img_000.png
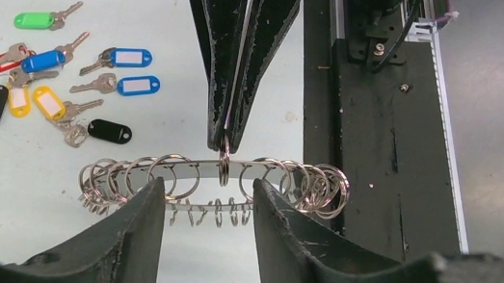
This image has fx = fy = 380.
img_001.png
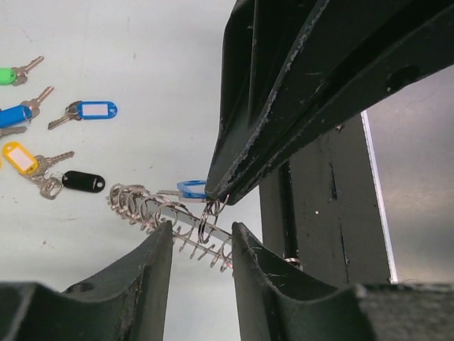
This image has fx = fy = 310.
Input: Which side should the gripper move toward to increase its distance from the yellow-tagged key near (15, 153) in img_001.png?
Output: Right
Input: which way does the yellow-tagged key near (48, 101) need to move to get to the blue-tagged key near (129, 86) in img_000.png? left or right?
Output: Right
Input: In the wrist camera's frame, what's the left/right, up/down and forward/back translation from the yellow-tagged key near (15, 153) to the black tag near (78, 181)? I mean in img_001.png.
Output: 7.4 cm to the right / 3.2 cm down / 0.0 cm forward
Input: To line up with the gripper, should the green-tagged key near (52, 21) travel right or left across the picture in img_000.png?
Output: Right
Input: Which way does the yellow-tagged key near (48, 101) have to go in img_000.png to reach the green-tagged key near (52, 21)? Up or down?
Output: Up
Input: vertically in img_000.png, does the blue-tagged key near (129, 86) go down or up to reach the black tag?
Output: Down
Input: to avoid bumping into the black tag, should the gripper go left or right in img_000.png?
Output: Right
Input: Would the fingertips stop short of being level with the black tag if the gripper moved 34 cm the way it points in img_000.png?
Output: No
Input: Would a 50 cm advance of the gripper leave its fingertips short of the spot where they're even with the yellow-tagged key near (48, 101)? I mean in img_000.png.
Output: No
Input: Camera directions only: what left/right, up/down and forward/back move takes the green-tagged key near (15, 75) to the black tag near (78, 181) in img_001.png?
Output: 9.1 cm to the right / 13.3 cm down / 2.8 cm back
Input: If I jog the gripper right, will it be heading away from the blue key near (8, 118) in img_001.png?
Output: Yes
